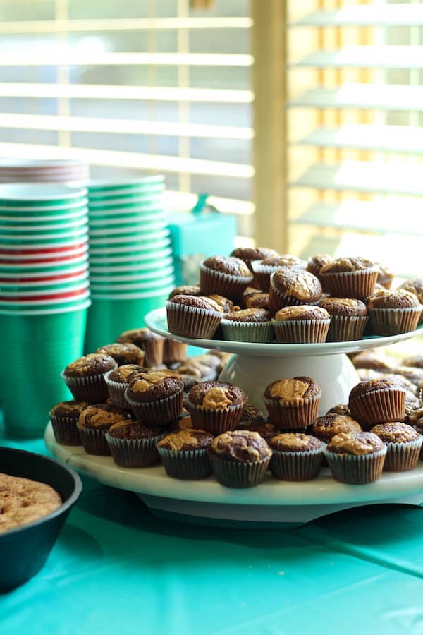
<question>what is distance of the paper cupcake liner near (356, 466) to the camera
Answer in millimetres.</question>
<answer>roughly 1034mm</answer>
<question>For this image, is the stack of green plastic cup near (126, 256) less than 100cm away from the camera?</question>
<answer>no</answer>
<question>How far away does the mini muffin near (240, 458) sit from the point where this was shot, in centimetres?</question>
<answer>roughly 102.6cm</answer>
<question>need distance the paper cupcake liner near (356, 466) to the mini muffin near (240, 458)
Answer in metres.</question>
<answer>roughly 0.090m</answer>
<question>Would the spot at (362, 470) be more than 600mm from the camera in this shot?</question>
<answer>yes</answer>
